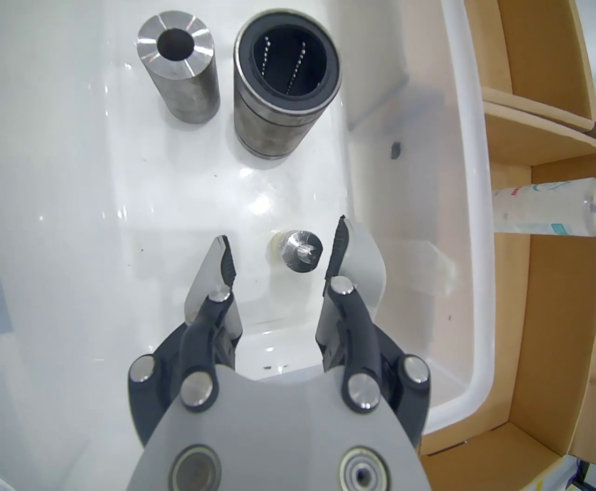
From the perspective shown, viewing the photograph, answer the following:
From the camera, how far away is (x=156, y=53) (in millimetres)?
105

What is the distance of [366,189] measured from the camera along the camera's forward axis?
0.165 meters

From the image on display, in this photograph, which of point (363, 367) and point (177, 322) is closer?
point (363, 367)

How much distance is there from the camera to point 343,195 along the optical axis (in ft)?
0.598

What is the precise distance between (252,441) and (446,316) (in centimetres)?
11.0

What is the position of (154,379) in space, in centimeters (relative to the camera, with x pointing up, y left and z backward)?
(-4.3, 4.0, -6.3)

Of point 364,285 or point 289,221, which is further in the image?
point 289,221

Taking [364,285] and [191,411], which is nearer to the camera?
[191,411]

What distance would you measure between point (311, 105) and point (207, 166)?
0.091 meters

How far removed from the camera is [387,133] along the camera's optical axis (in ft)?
0.446

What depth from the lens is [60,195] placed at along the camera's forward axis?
0.130 m

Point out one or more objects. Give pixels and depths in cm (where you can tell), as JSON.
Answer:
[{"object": "plain steel sleeve", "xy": [178, 69], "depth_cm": 10.8}, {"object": "wider linear bearing", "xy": [284, 84], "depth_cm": 13.0}, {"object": "small metal plug", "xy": [301, 251]}, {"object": "bottle", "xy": [540, 204]}]

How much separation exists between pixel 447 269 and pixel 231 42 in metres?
0.209

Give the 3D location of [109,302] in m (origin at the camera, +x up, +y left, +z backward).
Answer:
(-0.045, 0.121, -0.143)

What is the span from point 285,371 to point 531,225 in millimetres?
224

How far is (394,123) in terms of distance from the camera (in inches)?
5.04

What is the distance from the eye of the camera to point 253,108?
0.105 m

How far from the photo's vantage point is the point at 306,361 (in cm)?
18.1
